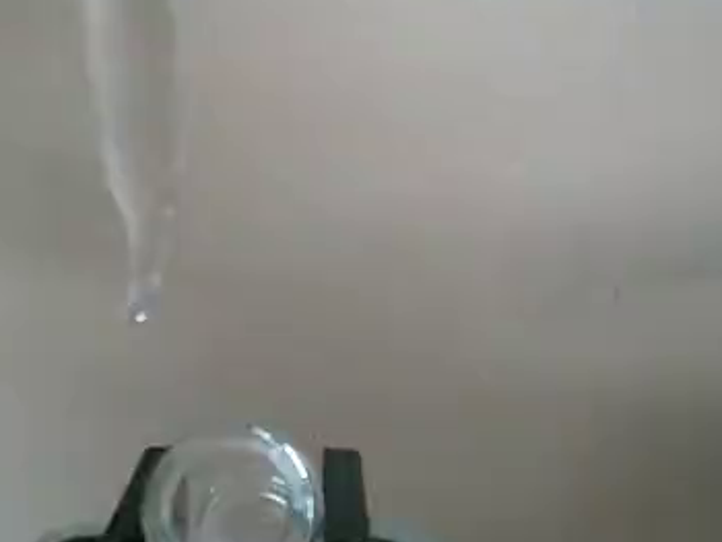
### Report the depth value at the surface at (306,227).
I'd estimate 0.308 metres.

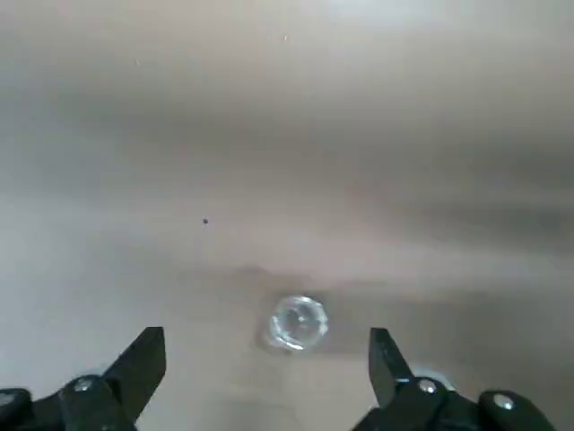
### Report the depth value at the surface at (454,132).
I'd estimate 0.291 metres.

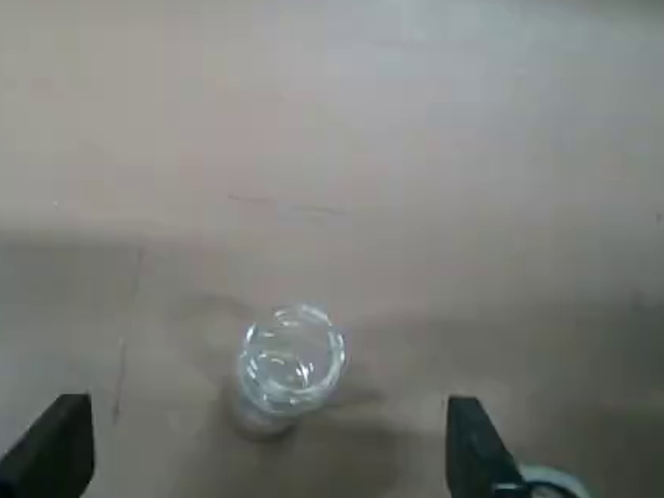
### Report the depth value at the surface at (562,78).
I'd estimate 0.279 metres.

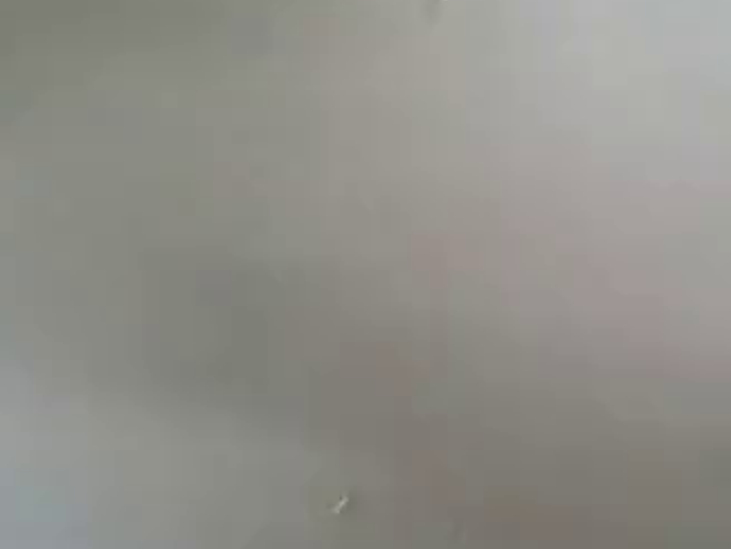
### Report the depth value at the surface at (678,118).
I'd estimate 0.314 metres.

